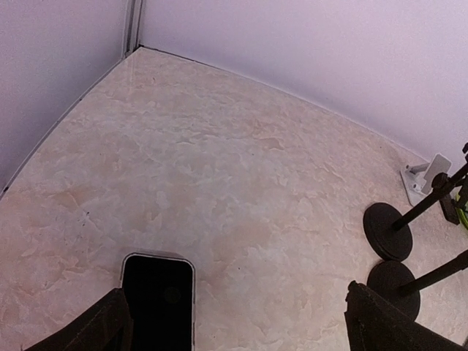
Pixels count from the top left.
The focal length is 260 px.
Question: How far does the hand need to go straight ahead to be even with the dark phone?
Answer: Roughly 99 mm.

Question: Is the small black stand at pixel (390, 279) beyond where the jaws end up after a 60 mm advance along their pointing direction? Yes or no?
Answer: Yes.

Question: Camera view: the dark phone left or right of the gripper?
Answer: Going by the photo, left.

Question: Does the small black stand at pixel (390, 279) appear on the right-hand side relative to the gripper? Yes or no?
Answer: Yes.

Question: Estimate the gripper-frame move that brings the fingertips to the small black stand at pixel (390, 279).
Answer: Move the gripper 226 mm to the right, 183 mm down and 146 mm forward.

